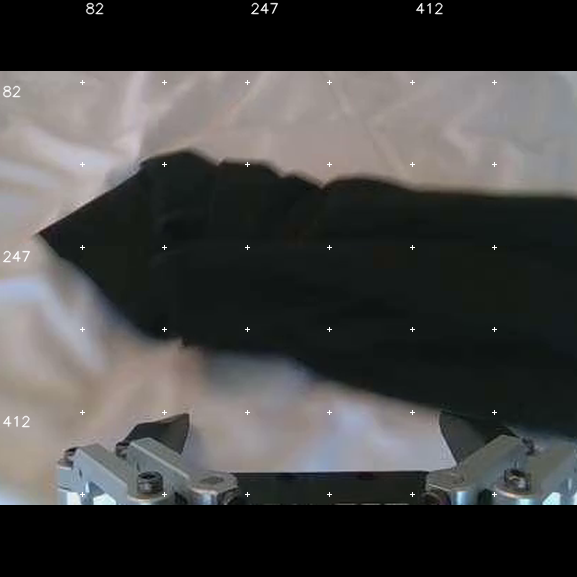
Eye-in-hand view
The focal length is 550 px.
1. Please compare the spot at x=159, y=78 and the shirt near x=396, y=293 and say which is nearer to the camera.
The shirt near x=396, y=293
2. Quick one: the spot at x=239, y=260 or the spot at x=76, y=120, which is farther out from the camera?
The spot at x=76, y=120
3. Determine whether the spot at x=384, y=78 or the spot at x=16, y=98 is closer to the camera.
The spot at x=16, y=98
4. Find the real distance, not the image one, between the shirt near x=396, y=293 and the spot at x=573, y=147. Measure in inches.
15.1 in
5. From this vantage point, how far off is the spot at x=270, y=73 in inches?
23.8 in
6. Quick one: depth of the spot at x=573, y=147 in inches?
21.2 in
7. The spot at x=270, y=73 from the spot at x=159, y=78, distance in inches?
4.8 in
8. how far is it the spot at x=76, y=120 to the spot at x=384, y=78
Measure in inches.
13.9 in
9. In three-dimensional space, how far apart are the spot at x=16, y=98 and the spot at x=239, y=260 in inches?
13.4 in
